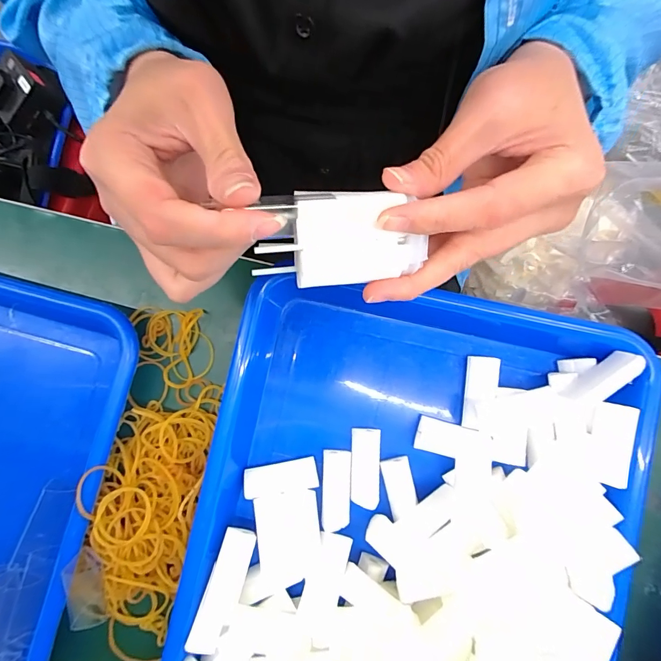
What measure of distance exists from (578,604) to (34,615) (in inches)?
13.09

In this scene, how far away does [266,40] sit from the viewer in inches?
7.41

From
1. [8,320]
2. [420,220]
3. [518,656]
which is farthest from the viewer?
[8,320]

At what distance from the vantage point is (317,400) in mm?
249

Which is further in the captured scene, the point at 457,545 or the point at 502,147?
the point at 457,545

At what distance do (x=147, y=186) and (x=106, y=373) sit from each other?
0.551 ft

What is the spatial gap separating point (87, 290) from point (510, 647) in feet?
1.12

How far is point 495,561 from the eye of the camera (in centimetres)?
21.8

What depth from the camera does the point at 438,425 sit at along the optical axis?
0.24 m

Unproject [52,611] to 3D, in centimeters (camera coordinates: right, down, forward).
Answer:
(-16.7, 16.9, 22.0)

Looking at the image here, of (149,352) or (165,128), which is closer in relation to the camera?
(165,128)

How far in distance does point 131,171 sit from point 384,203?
9.8 centimetres

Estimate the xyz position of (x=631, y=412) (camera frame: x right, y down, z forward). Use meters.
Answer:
(0.173, 0.047, 0.222)

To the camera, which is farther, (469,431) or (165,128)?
(469,431)

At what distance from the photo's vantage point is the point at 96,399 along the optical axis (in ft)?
0.83

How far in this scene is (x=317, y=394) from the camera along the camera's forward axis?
249mm

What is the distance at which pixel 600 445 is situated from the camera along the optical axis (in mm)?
223

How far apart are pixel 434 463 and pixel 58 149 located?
2.058ft

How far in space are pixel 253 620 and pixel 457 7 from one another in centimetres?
33.1

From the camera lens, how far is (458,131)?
15.9 cm

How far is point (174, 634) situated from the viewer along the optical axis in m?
0.22

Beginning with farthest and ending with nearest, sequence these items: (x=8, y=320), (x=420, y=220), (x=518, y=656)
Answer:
(x=8, y=320), (x=518, y=656), (x=420, y=220)

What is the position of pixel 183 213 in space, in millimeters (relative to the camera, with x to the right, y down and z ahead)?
(-53, -42, 135)
